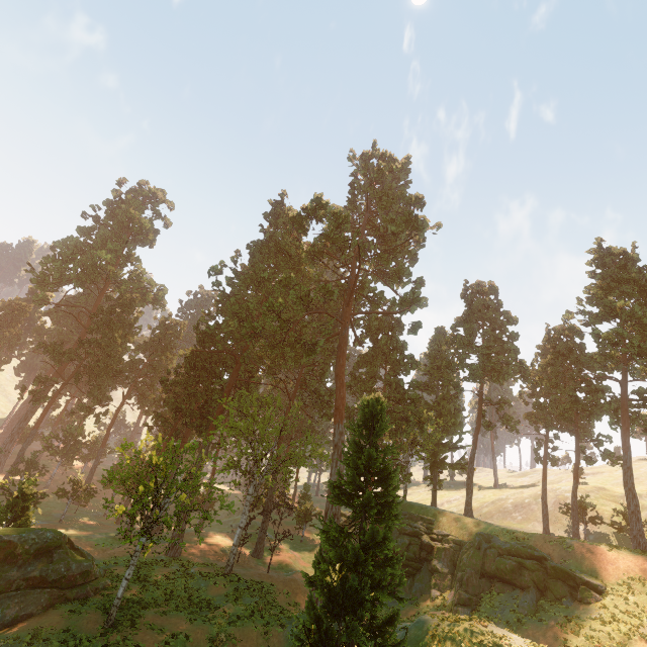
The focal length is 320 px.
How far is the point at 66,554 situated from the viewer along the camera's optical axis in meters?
21.0

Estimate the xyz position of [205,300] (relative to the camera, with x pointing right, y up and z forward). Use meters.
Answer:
(-28.40, 5.48, 78.00)

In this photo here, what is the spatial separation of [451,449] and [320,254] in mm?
37441

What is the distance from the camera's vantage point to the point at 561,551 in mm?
25625

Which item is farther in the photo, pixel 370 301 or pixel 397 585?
pixel 370 301

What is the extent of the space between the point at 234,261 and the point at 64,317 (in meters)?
44.7

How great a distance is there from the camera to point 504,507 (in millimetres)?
49312

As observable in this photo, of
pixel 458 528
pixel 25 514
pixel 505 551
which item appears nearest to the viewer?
pixel 25 514

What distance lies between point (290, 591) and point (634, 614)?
24.3 meters

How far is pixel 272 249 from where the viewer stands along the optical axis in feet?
132

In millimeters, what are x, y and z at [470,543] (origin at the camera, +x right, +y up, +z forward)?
(13527, -20221, 29750)

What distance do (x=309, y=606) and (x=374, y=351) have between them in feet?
91.7

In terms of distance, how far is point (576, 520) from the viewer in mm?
33250

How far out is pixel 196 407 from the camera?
4306cm

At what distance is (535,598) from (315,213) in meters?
36.5

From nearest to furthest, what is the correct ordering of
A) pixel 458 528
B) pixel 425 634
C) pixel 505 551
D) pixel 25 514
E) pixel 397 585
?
pixel 397 585 < pixel 425 634 < pixel 25 514 < pixel 505 551 < pixel 458 528

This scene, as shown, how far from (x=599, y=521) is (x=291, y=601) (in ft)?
129

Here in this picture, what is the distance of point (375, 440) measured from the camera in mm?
17812

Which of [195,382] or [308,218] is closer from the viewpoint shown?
[308,218]

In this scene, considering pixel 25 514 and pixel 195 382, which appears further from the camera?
pixel 195 382

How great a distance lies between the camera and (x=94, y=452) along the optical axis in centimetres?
5516

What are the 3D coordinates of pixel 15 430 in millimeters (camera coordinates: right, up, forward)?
(-46062, -15959, 48406)

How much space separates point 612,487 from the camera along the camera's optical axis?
49.5 meters
